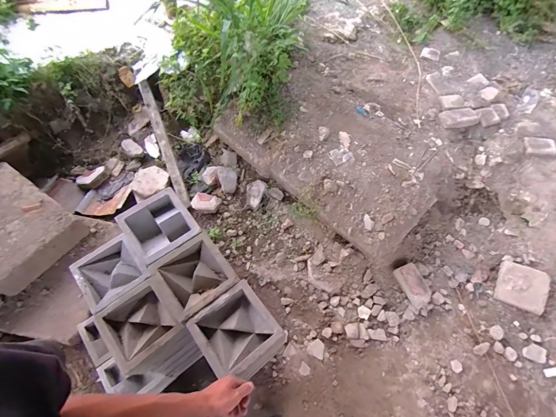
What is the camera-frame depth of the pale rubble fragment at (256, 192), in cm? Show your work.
Opposite edges: (261, 180), (249, 206)
Actual size parallel to the image plane ≈ 16.8 cm
Apparent size = √((261 − 249)² + (206 − 180)²) = 29 px
Focal length ≈ 290 px
Distance = focal length × actual size / apparent size = 290 × 16.8 / 29 = 168.0 cm
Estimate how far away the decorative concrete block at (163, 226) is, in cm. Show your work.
Opposite edges: (128, 244), (186, 208)
Actual size parallel to the image plane ≈ 22.0 cm
Apparent size = √((186 − 128)² + (244 − 208)²) = 68 px
Distance = focal length × actual size / apparent size = 290 × 22.0 / 68 = 93.8 cm
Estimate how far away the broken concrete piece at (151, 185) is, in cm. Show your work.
Opposite edges: (132, 191), (167, 172)
Actual size parallel to the image plane ≈ 22.5 cm
Apparent size = √((167 − 132)² + (191 − 172)²) = 40 px
Distance = focal length × actual size / apparent size = 290 × 22.5 / 40 = 163.1 cm
